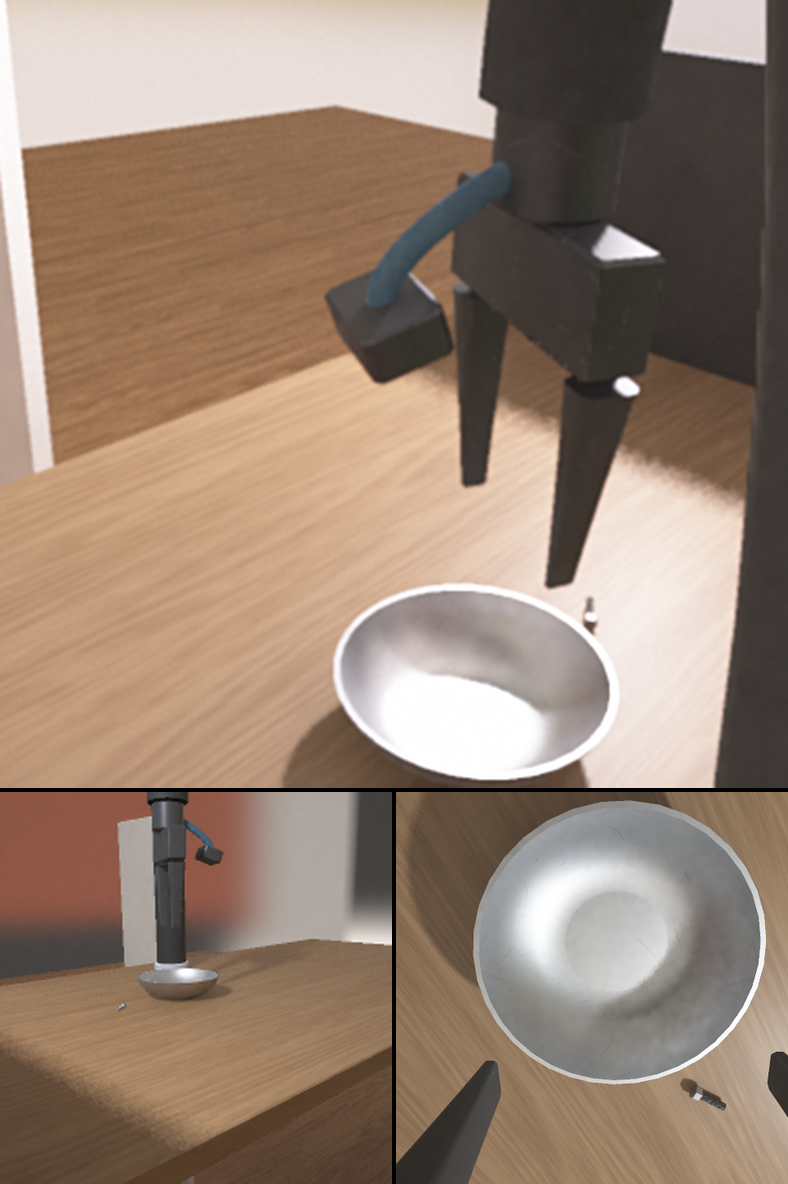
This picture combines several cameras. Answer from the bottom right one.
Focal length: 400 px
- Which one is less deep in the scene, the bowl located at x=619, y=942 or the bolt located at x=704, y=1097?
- Should be the bowl.
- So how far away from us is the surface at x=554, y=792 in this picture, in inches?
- That's 9.2 in.
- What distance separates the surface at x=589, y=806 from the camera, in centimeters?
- About 19.9 cm.
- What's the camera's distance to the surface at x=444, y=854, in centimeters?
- The camera is 24.6 cm from the surface at x=444, y=854.
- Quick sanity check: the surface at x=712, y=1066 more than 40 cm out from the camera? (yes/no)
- No.
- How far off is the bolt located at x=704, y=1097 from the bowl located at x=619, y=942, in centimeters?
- It comes to 13.7 cm.
